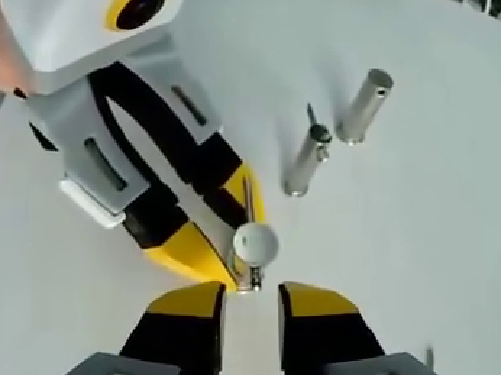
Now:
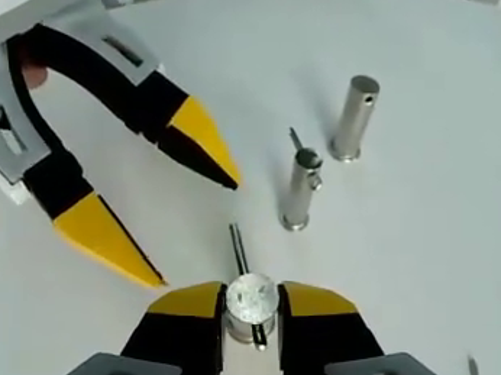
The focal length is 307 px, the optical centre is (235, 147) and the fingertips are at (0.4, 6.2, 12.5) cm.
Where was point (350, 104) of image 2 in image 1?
[363, 93]
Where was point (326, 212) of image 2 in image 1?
[325, 185]
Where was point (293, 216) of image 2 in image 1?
[294, 183]
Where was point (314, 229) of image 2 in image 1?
[312, 199]
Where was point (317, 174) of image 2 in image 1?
[325, 149]
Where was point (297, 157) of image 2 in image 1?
[311, 130]
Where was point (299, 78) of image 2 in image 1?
[319, 61]
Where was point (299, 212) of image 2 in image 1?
[300, 180]
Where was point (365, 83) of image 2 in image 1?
[381, 77]
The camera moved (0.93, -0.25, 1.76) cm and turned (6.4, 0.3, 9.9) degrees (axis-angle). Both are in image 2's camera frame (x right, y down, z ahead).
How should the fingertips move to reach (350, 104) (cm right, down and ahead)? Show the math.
Same point in image 1: (363, 93)
Lens distortion: too large to triangulate
Depth by eye ≈ 18.6 cm
Right of the camera ≈ 7.3 cm
Down from the camera ≈ -2.8 cm
From the fingertips = (right, down, depth) - fingertips = (7.3, -2.8, 18.6) - (0.4, 6.2, 12.5) = (6.9, -9.0, 6.1) cm
Would the fingertips close on that exact spot? no
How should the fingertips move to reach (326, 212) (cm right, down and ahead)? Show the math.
Same point in image 1: (325, 185)
Lens distortion: small
Corrected for the turn = (325, 185) rotated by (-6.4, -0.3, -9.9) degrees = (333, 204)
Parallax in y = 204 - 212 = -8 px, too small to triangulate
Depth by eye ≈ 19.3 cm
Right of the camera ≈ 6.0 cm
Down from the camera ≈ 4.2 cm
From the fingertips = (right, down, depth) - fingertips = (6.0, 4.2, 19.3) - (0.4, 6.2, 12.5) = (5.6, -2.0, 6.8) cm
Would the fingertips close on that exact spot? no
